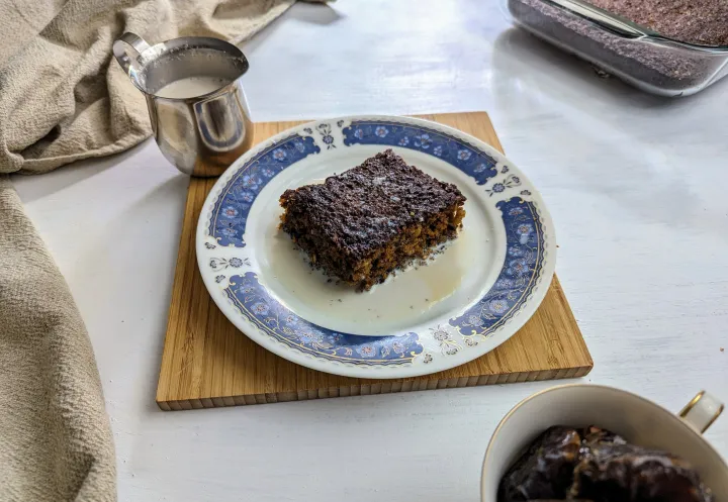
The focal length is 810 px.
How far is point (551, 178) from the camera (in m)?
0.512
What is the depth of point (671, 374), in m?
0.408
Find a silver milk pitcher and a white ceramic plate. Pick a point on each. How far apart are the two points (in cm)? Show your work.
Silver milk pitcher: pixel (193, 116), depth ≈ 46.1 cm
White ceramic plate: pixel (400, 304), depth ≈ 43.0 cm
Gap in the image plane ≈ 15.8 cm
Depth gap = 46.1 − 43.0 = 3.1 cm
Distance = √(gap in the image plane² + depth gap²) = √(15.8² + 3.1²) = 16.1 cm
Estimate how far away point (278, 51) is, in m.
0.625
